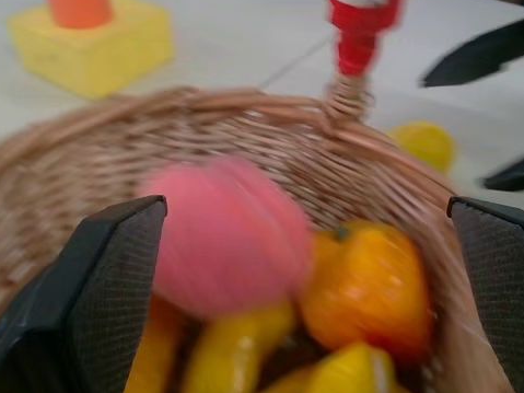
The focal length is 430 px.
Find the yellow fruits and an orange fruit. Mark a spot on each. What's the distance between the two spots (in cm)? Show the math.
Yellow fruits: pixel (230, 366), depth ~ 16.0 cm
Orange fruit: pixel (371, 289), depth ~ 16.0 cm
Gap in the image plane ~ 6.0 cm
Depth gap = 16.0 - 16.0 = 0.0 cm
Straight-line distance = sqrt(gap in the image plane**2 + depth gap**2) = sqrt(6.0**2 + 0.0**2) = 6.0 cm
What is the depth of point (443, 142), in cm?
28.5
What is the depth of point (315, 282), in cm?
17.0
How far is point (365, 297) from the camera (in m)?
0.16
